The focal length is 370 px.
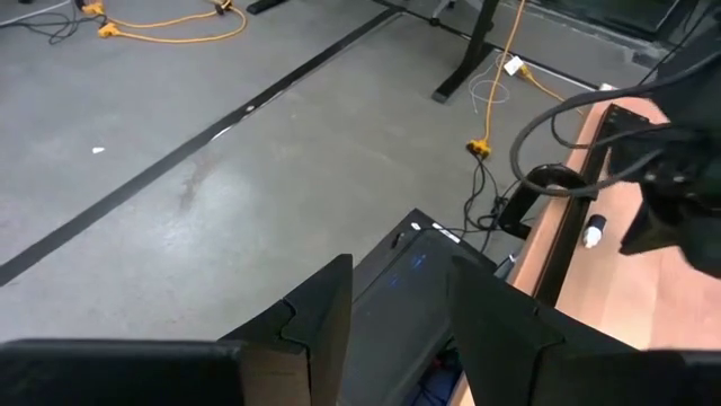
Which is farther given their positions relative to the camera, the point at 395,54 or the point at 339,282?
the point at 395,54

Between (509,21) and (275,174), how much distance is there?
7.128 feet

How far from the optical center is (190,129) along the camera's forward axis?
1.65 metres

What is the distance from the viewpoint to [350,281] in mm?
95

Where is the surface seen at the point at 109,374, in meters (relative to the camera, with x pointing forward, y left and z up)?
(0.036, 0.025, -0.017)

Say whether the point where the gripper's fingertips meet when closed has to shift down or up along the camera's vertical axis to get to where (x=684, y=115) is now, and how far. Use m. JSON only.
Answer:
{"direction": "up", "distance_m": 0.085}

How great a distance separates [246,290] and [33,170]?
102.1cm

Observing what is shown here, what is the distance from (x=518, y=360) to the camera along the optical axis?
0.06 m

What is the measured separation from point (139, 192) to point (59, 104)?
710 mm

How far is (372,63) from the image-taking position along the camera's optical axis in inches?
83.68

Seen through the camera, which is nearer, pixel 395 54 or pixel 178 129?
pixel 178 129

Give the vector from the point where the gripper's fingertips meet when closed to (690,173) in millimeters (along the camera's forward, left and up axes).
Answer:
(182, -254, 46)

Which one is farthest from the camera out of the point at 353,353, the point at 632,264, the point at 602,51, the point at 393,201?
the point at 602,51

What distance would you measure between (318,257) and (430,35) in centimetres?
179.9

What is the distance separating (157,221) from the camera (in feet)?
4.42

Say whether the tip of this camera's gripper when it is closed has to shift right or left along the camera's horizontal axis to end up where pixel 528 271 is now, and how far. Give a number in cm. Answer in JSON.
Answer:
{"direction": "right", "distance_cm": 16.9}

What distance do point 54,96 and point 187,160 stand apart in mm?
783

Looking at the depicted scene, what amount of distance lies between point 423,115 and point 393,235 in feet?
3.96

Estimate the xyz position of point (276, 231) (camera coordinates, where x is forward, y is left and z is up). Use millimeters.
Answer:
(1377, 330, -95)

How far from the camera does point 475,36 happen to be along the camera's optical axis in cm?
203.9

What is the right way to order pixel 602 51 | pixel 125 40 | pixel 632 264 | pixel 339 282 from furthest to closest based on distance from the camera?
pixel 602 51 → pixel 125 40 → pixel 632 264 → pixel 339 282

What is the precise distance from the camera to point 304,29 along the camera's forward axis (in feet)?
7.45

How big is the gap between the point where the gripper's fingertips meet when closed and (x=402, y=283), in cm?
66.8

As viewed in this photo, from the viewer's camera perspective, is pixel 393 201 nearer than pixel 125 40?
Yes

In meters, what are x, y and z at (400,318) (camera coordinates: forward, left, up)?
(0.712, -0.071, -0.219)

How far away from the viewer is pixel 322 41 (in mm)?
2212

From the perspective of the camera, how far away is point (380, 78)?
6.717 feet
